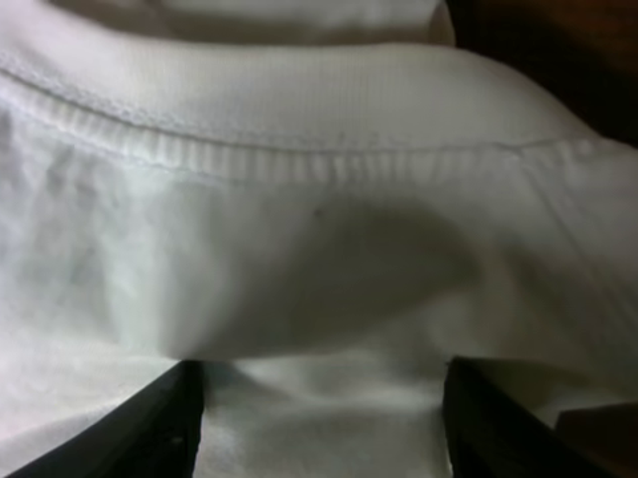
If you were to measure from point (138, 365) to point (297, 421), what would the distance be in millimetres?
39

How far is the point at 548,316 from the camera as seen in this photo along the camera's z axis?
0.271 feet

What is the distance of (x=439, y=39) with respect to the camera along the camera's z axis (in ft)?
0.279

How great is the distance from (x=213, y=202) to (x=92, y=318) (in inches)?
1.69

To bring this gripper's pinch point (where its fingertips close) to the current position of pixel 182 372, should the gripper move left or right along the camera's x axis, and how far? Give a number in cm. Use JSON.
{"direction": "left", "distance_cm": 2.8}

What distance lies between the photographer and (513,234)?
8.3 cm

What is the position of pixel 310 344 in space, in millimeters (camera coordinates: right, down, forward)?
(-2, 23, 93)

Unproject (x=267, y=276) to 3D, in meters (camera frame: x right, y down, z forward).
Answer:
(-0.011, 0.008, 0.091)

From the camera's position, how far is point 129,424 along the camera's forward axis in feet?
0.216

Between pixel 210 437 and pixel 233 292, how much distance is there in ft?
0.117

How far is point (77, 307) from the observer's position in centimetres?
10.5

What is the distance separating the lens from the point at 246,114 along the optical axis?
93 mm

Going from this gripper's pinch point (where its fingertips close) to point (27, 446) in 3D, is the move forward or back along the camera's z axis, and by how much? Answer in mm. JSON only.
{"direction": "forward", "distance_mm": 20}

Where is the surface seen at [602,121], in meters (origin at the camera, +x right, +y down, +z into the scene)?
(0.053, -0.022, 0.078)

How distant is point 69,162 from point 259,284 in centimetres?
5.7

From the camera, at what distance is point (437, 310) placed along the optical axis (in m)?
0.088

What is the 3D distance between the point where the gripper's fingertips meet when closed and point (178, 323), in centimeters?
3.6

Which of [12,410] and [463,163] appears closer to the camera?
[463,163]

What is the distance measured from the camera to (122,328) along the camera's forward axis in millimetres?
101

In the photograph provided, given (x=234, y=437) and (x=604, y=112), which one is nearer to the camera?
(x=604, y=112)

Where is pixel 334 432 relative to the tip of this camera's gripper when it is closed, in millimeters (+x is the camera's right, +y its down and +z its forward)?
(2, 9, 2)

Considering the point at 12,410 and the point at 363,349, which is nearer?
the point at 363,349

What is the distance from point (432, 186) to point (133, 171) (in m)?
0.066

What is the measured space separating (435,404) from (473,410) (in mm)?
15

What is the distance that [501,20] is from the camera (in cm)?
8.2
